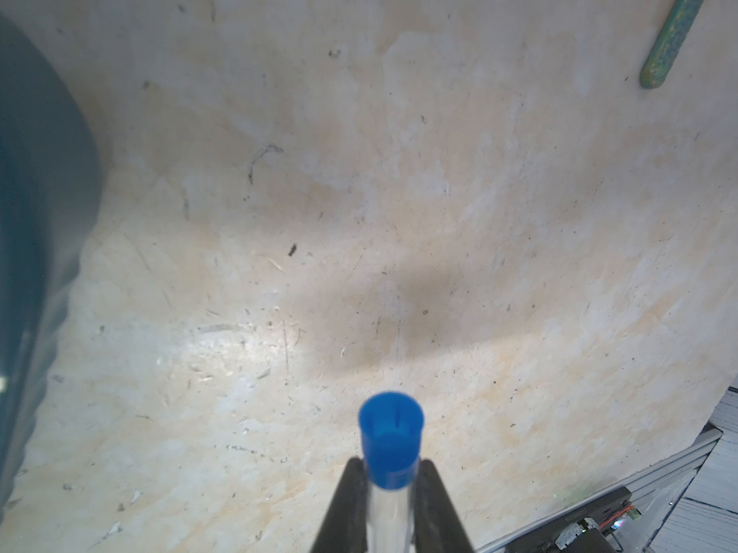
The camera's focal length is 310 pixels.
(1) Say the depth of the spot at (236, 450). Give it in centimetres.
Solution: The camera is 15.9cm from the spot at (236, 450).
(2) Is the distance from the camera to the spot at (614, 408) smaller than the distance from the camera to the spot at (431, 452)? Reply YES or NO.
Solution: NO
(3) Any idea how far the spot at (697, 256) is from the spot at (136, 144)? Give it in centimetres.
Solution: 36.9cm or so.
